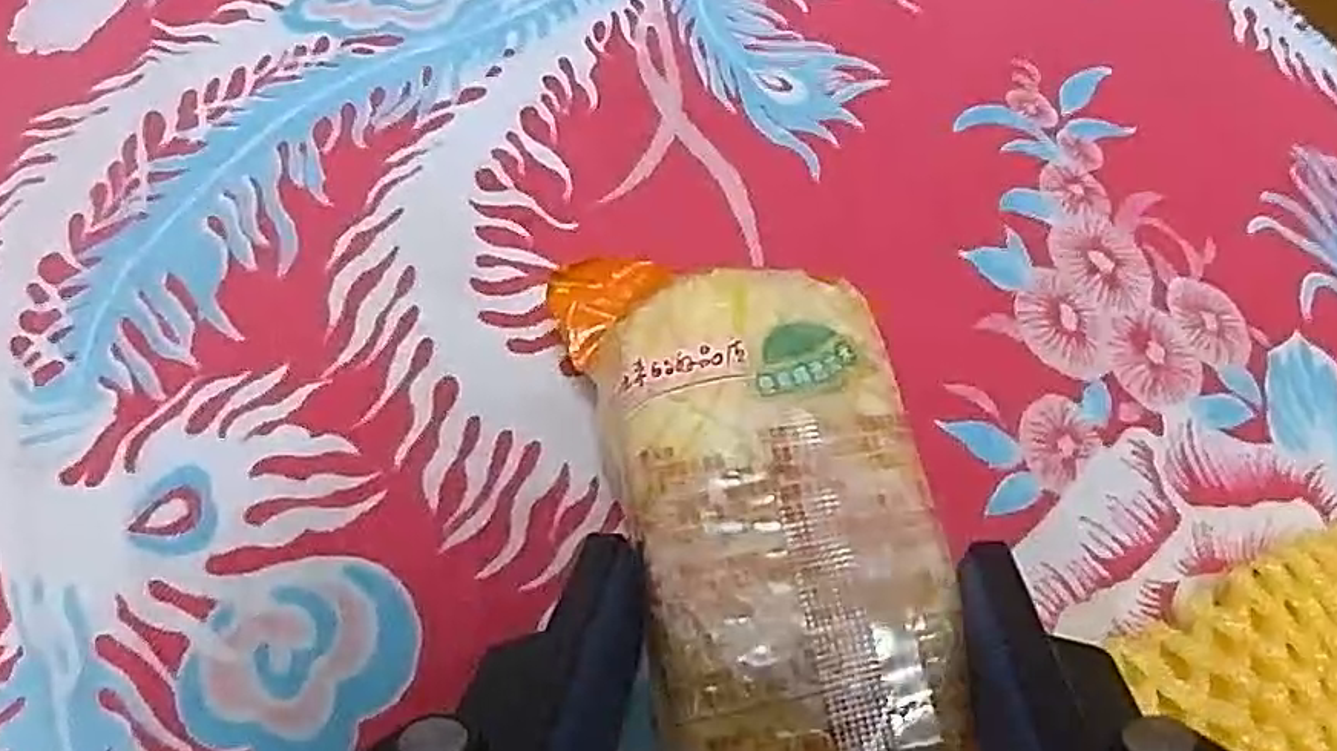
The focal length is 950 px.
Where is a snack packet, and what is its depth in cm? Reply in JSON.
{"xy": [778, 580], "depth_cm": 10.9}
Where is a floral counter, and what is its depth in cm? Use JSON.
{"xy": [279, 229], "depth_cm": 15.0}
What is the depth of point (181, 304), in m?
0.137
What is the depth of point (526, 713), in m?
0.081
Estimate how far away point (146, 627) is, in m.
0.106
